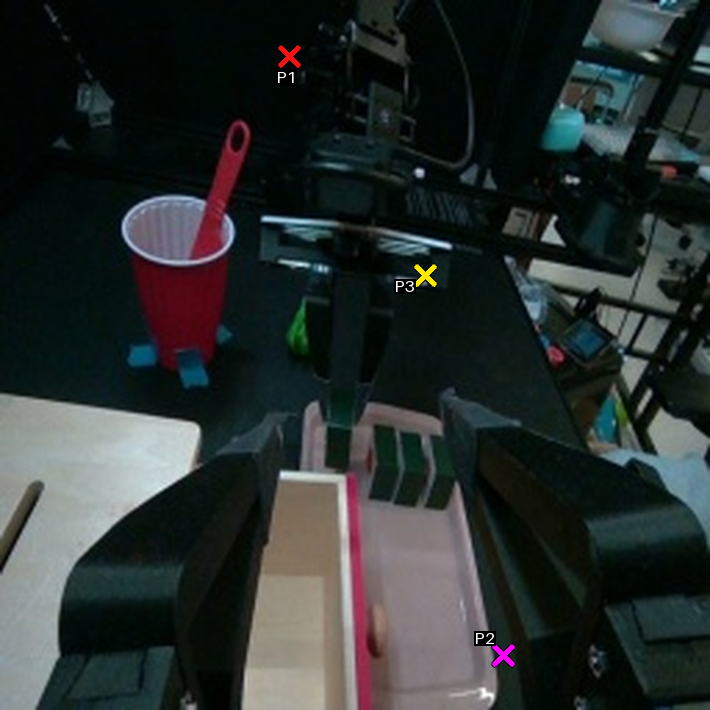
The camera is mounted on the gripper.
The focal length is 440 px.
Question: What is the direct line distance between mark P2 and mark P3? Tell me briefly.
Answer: 0.259 m

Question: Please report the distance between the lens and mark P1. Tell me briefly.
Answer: About 0.752 m.

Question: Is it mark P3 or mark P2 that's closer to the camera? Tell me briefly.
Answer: That would be mark P3.

